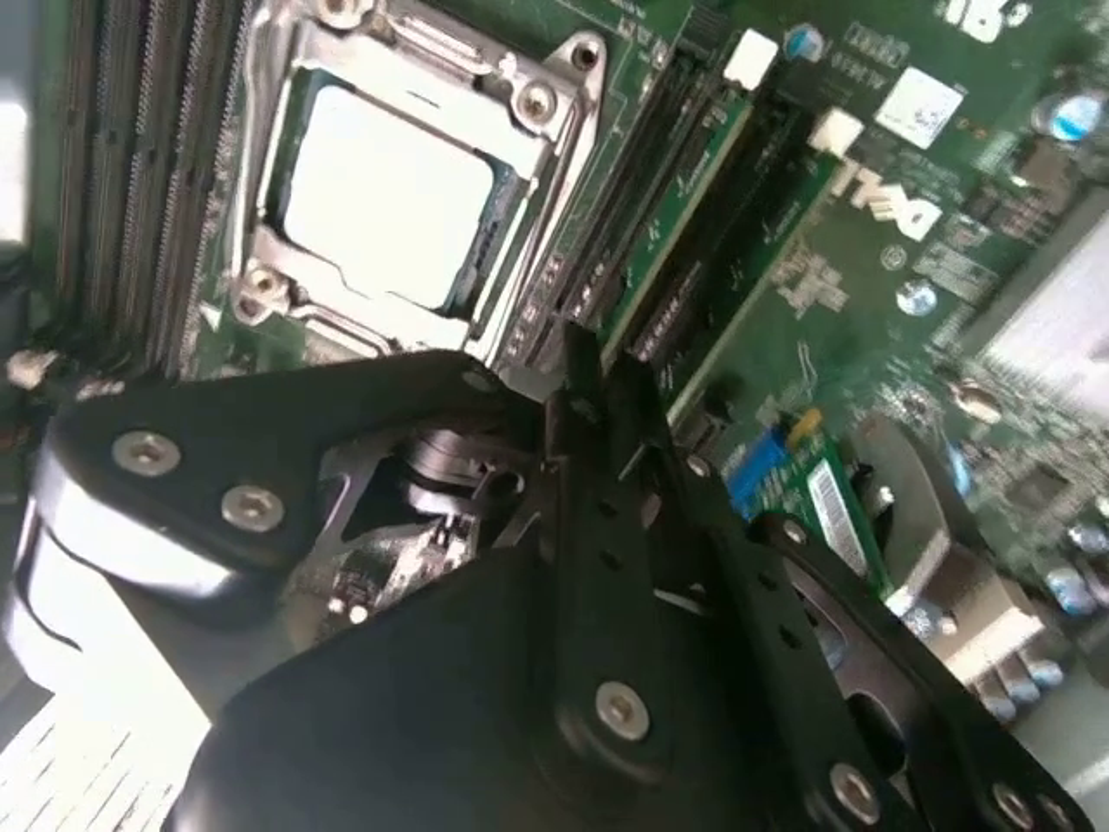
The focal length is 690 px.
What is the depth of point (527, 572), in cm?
8.7
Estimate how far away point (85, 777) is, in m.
0.188
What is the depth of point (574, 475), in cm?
10.1
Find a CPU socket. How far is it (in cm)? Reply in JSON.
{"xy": [428, 151], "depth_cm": 15.3}
